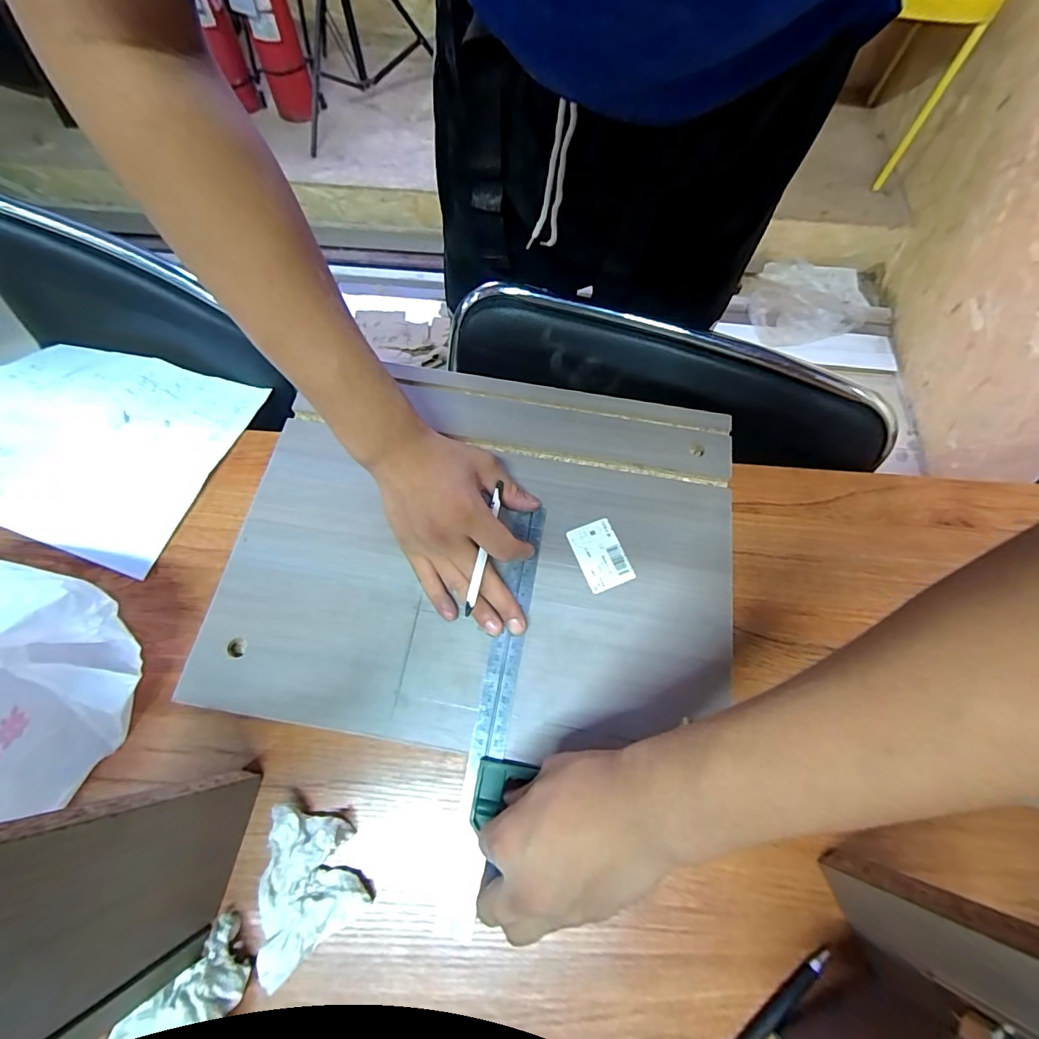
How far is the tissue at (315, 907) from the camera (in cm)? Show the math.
Opposite edges: (297, 797), (263, 991)
True size ≈ 13.2 cm
Size in pixels = √((297 - 263)² + (991 - 797)²) = 197 px
Focal length ≈ 470 px
Distance = focal length · true size / size in pixels = 470 · 13.2 / 197 = 31.5 cm
